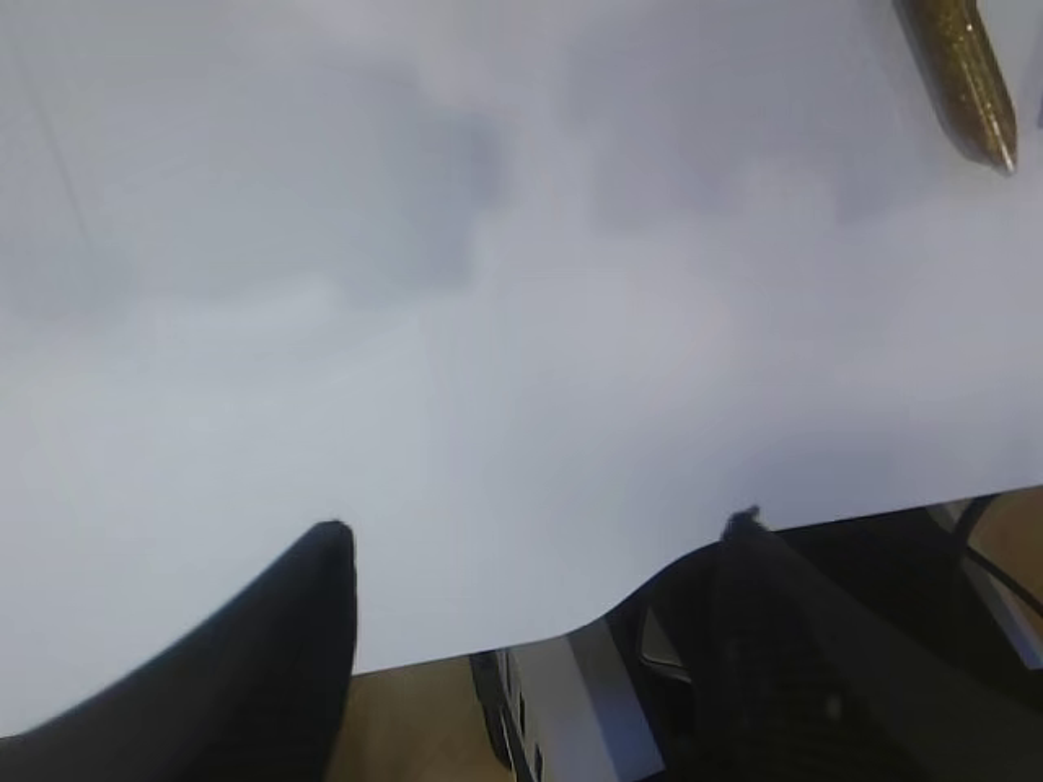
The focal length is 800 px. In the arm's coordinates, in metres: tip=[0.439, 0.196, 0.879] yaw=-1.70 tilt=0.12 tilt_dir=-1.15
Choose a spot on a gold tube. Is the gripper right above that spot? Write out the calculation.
Gold tube: pixel (972, 96)
Where the gripper would land: (491, 358)
Offset right in the image ≈ 0.124 m
Offset up in the image ≈ 0.071 m
Image right, in the arm's axes = (cos(yaw), sin(yaw)) = (cos(-1.70), sin(-1.70)) = (-0.129, -0.992)
Image up, in the arm's axes = (-sin(yaw), cos(yaw)) = (0.992, -0.129)
Move = offset right * image right + offset up * image up = 0.124 * (-0.129, -0.992) + 0.071 * (0.992, -0.129) = (0.054, -0.132) m
Target = tip + move = (0.439, 0.196) + (0.054, -0.132) = (0.493, 0.064) m
Distance to move = sqrt(0.054^2 + (-0.132)^2) = 0.143 m
Lined up (within 0.02 m)? 0.143 >= 0.02, so no
